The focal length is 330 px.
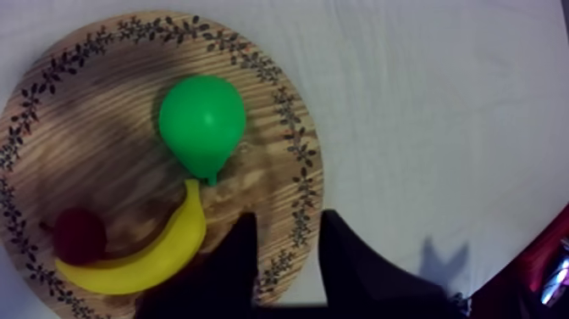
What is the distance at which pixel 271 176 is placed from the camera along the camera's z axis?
1.066 feet

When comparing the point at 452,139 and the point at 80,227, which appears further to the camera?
the point at 452,139

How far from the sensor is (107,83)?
25.3 centimetres

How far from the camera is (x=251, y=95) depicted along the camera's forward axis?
0.308m

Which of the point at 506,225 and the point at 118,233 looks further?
the point at 506,225

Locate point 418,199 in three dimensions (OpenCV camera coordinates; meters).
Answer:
(0.179, 0.051, 0.408)

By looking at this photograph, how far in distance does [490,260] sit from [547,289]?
1.133 ft

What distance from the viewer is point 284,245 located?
33.4 cm

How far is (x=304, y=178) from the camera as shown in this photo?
33.6 centimetres

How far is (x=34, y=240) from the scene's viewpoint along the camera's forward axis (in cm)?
23.4

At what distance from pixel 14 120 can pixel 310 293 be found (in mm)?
360

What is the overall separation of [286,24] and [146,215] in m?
0.236

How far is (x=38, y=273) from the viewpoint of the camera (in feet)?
0.771

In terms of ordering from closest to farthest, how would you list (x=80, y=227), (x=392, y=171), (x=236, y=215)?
(x=80, y=227), (x=236, y=215), (x=392, y=171)

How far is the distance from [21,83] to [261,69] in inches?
9.06

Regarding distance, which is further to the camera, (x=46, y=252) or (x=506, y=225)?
(x=506, y=225)

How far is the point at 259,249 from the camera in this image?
0.325 metres

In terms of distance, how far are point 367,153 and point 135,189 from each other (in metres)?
0.252

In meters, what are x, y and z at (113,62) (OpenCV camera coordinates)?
(-0.151, -0.087, 0.251)

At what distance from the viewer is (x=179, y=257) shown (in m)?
0.266

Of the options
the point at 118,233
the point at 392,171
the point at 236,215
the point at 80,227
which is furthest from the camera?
the point at 392,171

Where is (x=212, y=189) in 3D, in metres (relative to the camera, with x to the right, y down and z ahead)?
(-0.067, 0.026, 0.306)

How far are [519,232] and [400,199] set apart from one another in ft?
1.259
